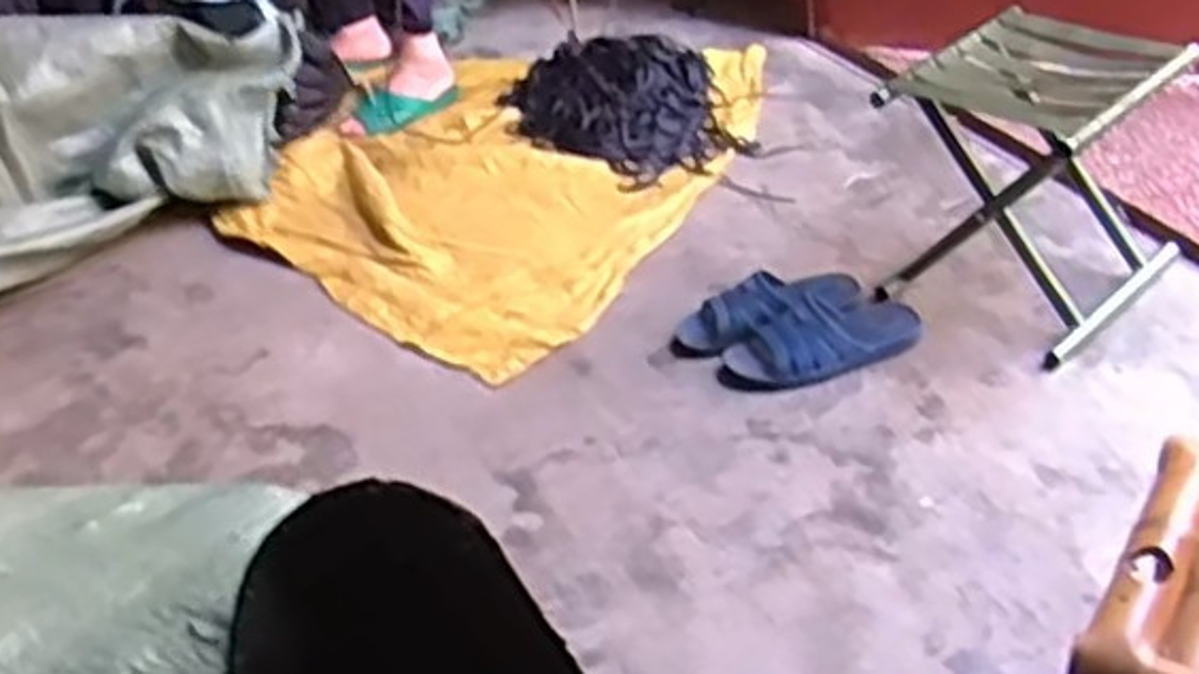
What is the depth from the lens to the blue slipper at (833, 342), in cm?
153.7
